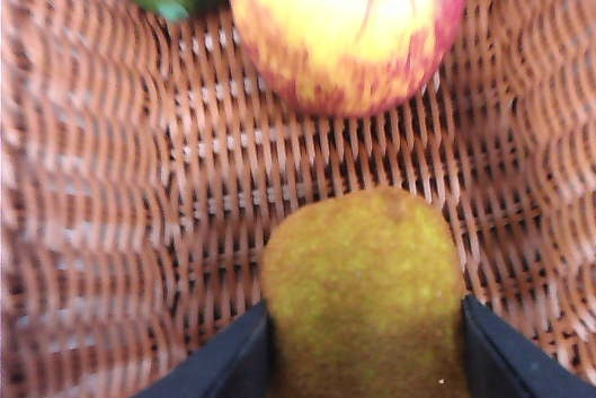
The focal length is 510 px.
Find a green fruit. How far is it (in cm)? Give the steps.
Location: (364, 284)
Endpoints: (273, 328), (460, 321)
Apparent size = sqrt((460 - 273)**2 + (328 - 321)**2) = 187 px
Actual size ~ 4.2 cm
Distance = focal length * actual size / apparent size = 510 * 4.2 / 187 = 11.5 cm
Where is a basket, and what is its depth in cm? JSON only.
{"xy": [561, 135], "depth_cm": 17.2}
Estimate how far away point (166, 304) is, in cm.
17.0
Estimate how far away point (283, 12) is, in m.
0.132
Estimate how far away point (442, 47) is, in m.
0.148
